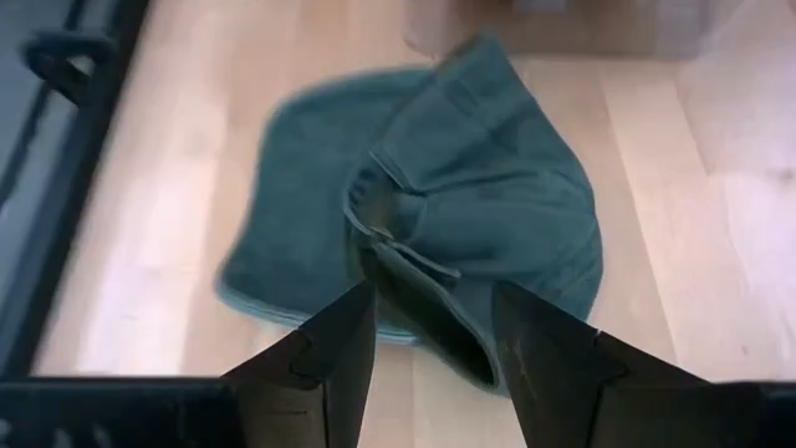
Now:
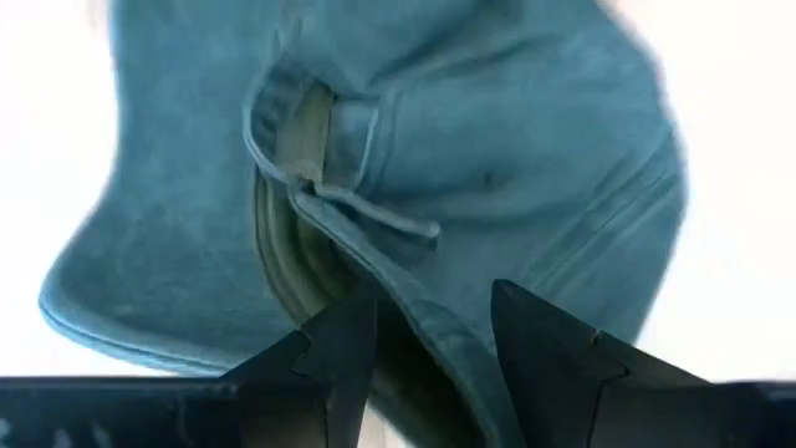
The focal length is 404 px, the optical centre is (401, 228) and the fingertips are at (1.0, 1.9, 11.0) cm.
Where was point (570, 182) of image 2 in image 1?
[536, 258]
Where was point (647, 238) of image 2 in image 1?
[581, 293]
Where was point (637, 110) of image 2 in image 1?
[576, 219]
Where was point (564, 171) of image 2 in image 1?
[532, 251]
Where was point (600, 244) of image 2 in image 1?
[554, 295]
